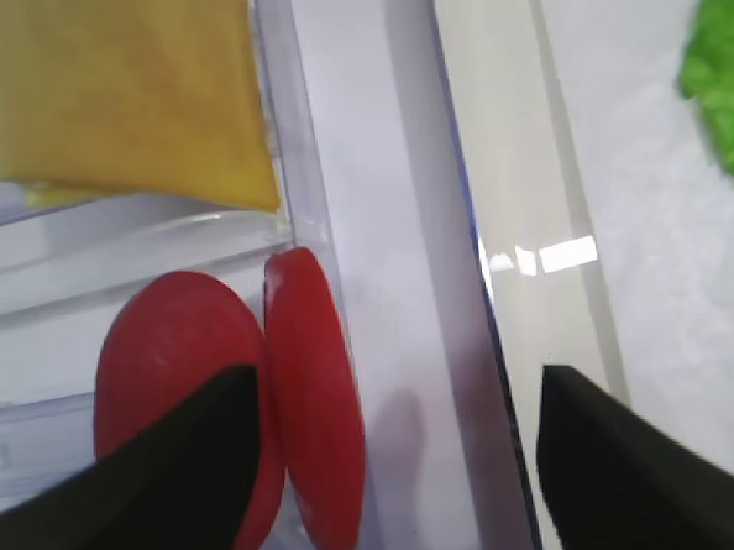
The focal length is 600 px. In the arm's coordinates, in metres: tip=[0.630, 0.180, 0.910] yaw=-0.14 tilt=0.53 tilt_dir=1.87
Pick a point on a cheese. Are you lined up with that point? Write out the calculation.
Cheese: pixel (125, 100)
Going straight down, the gripper lands at: (459, 376)
Error right in the image ≈ -0.082 m
Error up in the image ≈ 0.079 m
Image right, in the arm's axes = (cos(yaw), sin(yaw)) = (cos(-0.14), sin(-0.14)) = (0.990, -0.140)
Image up, in the arm's axes = (-sin(yaw), cos(yaw)) = (0.140, 0.990)
Move = error right × image right + error up × image up = -0.082 × (0.990, -0.140) + 0.079 × (0.140, 0.990) = (-0.070, 0.090) m
Target = tip + move = (0.630, 0.180) + (-0.070, 0.090) = (0.560, 0.270) m
Length of the move = √((-0.070)² + 0.090²) = 0.114 m
Lined up (within 0.02 m)? 0.114 ≥ 0.02, so no
